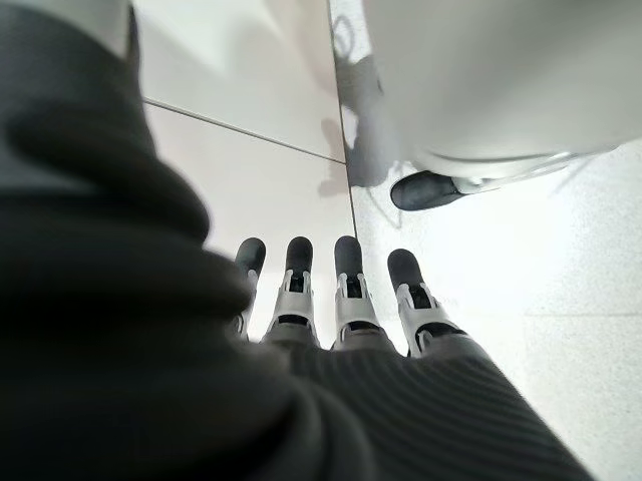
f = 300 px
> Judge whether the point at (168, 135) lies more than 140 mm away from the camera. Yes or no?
yes
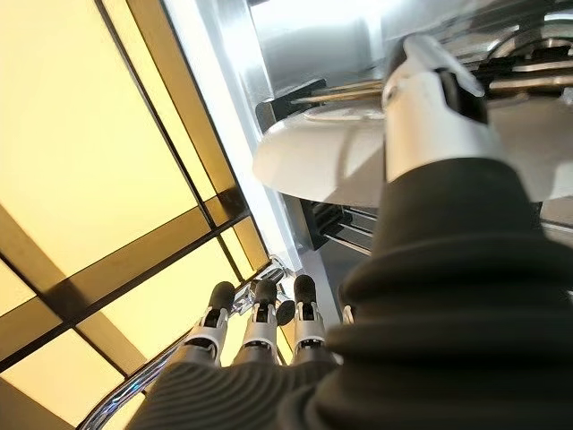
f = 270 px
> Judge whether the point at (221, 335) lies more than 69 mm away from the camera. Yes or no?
yes
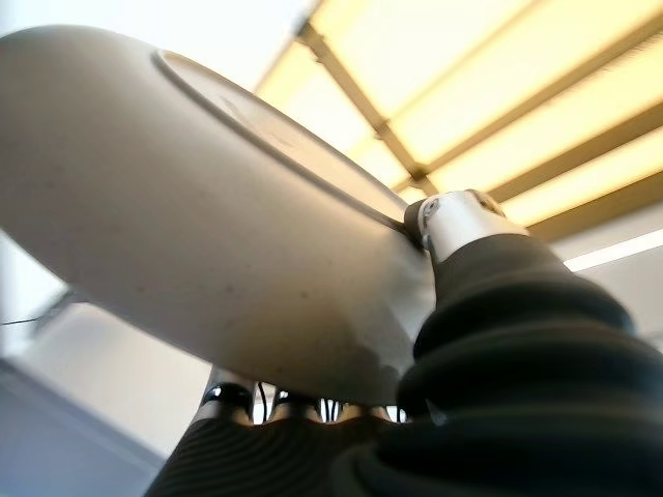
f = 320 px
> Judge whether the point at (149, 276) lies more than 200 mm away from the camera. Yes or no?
no
